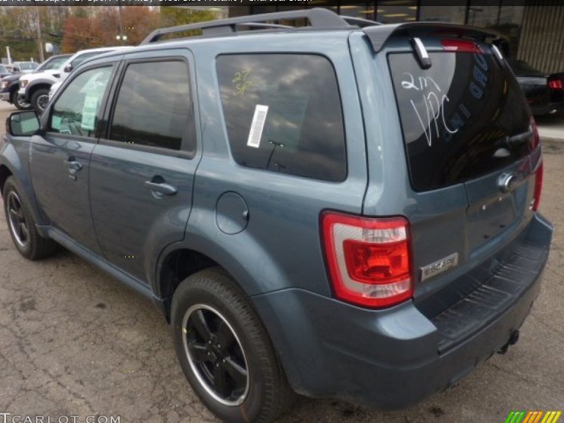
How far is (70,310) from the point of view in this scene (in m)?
3.34

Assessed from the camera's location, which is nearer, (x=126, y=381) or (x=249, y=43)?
(x=249, y=43)

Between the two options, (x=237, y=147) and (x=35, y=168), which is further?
(x=35, y=168)

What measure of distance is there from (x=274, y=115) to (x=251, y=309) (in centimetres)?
82

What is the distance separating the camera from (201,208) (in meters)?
2.10

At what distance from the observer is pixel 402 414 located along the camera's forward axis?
93.3 inches

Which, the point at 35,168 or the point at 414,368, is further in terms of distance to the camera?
the point at 35,168

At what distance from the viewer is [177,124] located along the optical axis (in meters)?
2.36

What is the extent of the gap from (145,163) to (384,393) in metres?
1.59

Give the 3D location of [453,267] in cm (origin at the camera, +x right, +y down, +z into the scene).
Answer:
(69, 22, 191)

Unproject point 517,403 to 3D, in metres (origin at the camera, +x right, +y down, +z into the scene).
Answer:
(1.21, 0.99, 2.42)

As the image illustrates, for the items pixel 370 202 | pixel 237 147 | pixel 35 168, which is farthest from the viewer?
pixel 35 168

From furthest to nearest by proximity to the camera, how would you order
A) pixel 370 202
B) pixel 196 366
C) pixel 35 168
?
pixel 35 168
pixel 196 366
pixel 370 202

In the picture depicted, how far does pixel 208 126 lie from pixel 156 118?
480 mm

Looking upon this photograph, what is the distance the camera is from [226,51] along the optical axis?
215 cm

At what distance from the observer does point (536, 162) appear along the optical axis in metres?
2.52

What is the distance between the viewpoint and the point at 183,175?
2205 millimetres

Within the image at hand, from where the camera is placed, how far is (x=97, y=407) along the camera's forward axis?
2.42 m

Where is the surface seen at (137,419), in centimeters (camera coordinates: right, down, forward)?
(-72, 104, 234)

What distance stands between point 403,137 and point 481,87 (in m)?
0.67

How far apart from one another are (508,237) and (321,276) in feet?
3.66

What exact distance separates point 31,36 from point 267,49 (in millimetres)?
84838

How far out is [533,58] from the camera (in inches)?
494
